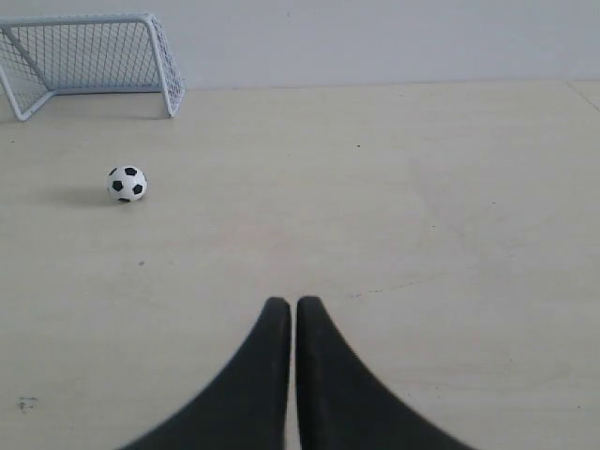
Which is at a greater distance from the camera, the surface at (263, 251) or the surface at (396, 344)? Reply in plain English.

Of the surface at (263, 251) and the surface at (396, 344), the more remote from the camera is the surface at (263, 251).

From the camera, how far is the surface at (451, 201), in centimetres? No need to be exact. Reply in plain English.

The camera sees the surface at (451, 201) at a depth of 44 cm.

Need depth of the surface at (528, 278) from the camera. Answer in centimetres. No need to be exact. Reply in plain English.

Seen from the camera, the surface at (528, 278) lies at a depth of 35 cm.

is the surface at (152, 176) nearer to camera compared to the surface at (345, 397)

no

How much distance separates the camera from the surface at (166, 74), in centimetres? No need to be exact. Reply in plain English.

The camera sees the surface at (166, 74) at a depth of 58 cm.

Estimate the distance that separates the surface at (451, 201) and the surface at (345, 397). Answer in centimetres. No need to be exact. Reply in plain English.

The direct distance between the surface at (451, 201) and the surface at (345, 397) works out to 39 cm.

